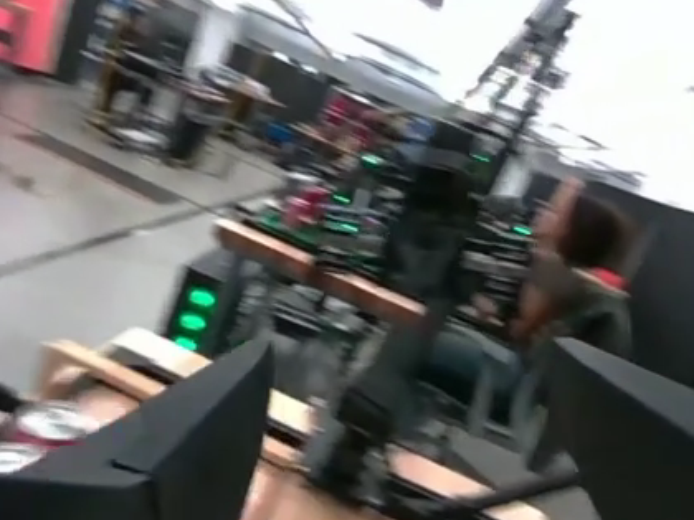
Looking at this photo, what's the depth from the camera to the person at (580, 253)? approximately 76 in
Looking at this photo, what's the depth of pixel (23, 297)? approximately 98 in
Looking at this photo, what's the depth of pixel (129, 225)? approximately 151 in
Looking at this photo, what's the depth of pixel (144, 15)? approximately 209 in
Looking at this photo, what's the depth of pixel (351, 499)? approximately 28 in
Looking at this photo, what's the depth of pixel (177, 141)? approximately 219 in
